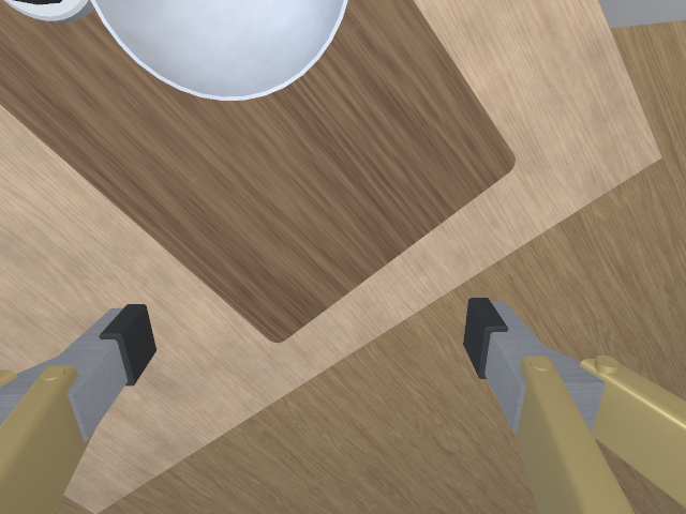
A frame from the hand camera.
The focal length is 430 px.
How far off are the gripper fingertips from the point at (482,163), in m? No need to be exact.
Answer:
0.36 m
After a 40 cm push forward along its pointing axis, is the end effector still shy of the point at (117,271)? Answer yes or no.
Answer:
No
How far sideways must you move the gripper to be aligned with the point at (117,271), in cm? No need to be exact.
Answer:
Left: 23 cm
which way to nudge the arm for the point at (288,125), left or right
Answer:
Left
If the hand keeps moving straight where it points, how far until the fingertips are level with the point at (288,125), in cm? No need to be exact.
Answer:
32 cm
